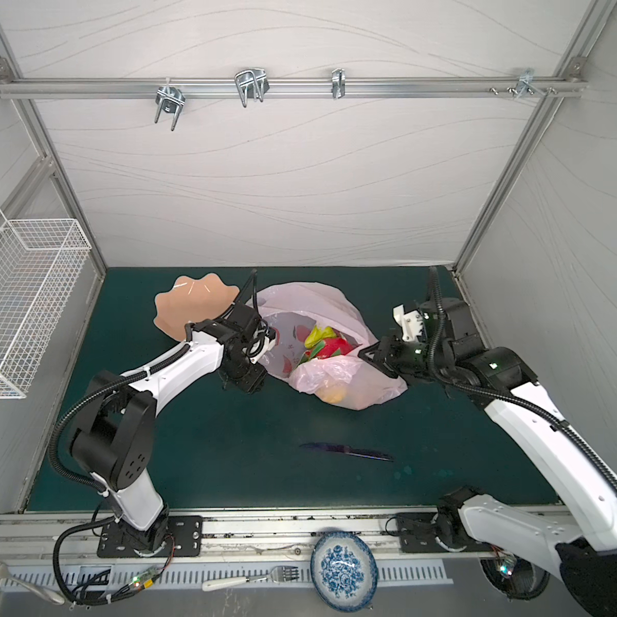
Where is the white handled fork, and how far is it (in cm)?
(277, 574), 71.4 cm
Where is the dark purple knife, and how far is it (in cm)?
(358, 452), 87.2 cm
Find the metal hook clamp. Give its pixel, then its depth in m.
(252, 83), 0.793 m
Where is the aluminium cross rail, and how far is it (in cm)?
(233, 86), 68.9 cm
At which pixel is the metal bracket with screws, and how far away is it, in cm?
(526, 83), 78.5 cm
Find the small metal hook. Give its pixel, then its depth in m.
(338, 86), 0.809 m
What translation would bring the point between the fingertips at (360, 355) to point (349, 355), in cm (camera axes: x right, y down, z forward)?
-1.9, 0.2, 1.0
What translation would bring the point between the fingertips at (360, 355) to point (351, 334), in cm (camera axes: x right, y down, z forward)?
-1.4, -3.8, 2.0
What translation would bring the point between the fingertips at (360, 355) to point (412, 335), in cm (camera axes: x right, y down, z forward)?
7.7, -4.4, -6.5
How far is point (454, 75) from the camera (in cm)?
83.8
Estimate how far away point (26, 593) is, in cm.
69.4
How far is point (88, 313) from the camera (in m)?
1.172
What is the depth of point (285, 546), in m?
0.743
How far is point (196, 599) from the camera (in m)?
0.691
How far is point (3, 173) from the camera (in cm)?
82.1
